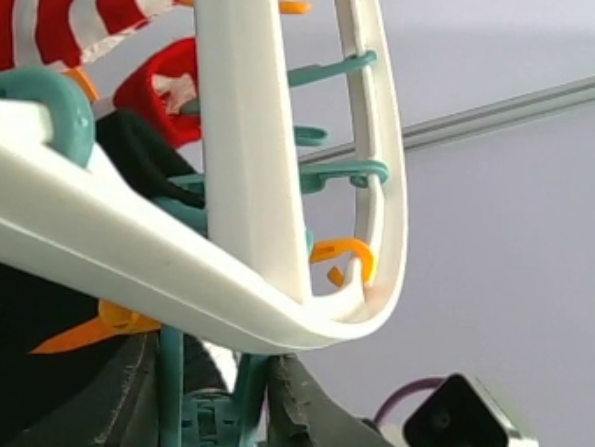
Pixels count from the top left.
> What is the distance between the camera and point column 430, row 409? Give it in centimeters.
30.3cm, roughly.
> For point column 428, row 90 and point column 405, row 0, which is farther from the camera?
Probably point column 428, row 90.
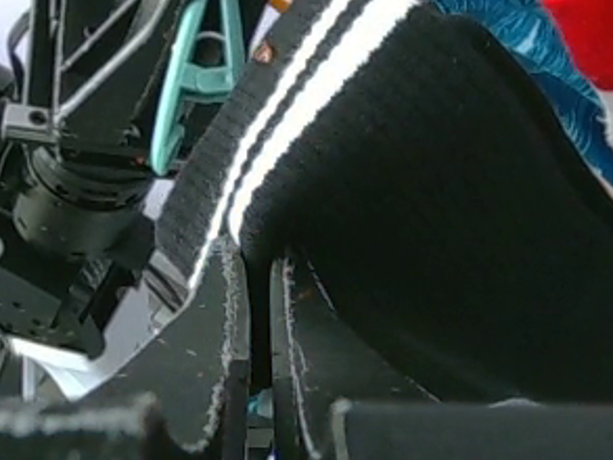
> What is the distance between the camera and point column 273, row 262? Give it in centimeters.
13.2cm, roughly.
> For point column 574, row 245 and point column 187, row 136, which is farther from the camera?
Probably point column 187, row 136.
